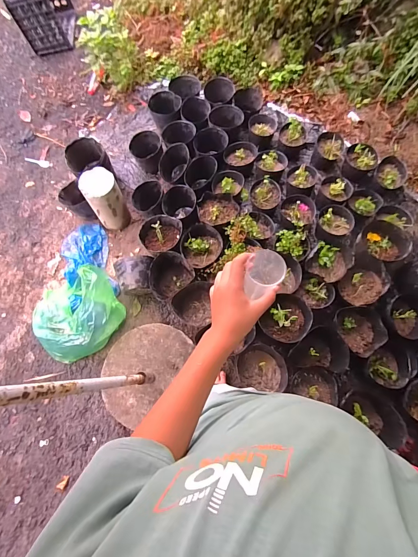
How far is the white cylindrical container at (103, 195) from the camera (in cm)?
137.9
